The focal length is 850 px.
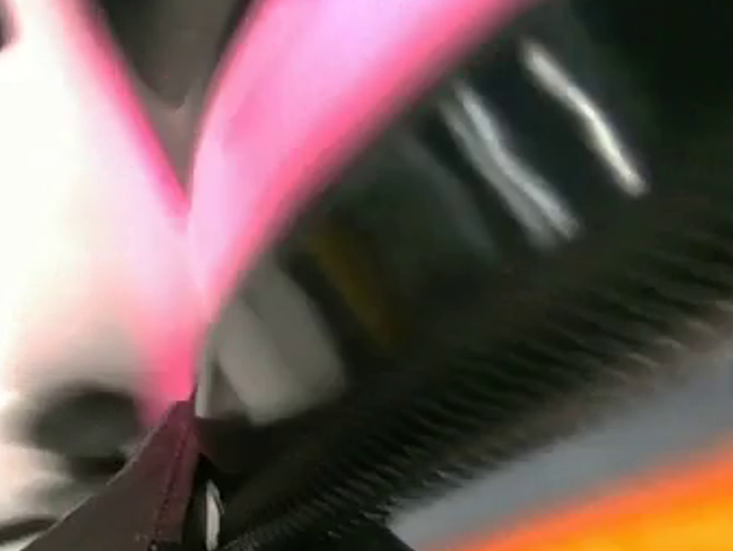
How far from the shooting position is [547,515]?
41.5cm

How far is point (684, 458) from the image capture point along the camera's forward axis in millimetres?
431

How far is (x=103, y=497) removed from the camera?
9.6cm

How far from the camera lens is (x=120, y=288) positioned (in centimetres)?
37.4

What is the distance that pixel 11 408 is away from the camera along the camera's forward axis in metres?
0.43

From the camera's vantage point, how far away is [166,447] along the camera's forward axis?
0.382ft

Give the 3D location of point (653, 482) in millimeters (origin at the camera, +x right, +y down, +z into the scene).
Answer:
(139, 101, 424)

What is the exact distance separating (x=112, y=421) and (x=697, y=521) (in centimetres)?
29.8

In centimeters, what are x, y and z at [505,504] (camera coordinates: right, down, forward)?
(6.7, 11.2, 41.8)

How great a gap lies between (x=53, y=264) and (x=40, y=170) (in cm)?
5.5

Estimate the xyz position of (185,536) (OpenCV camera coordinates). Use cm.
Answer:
(-1.9, 2.8, 8.8)

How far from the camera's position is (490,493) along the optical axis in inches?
16.54

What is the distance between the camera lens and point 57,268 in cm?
34.4

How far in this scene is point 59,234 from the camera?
32.7 cm
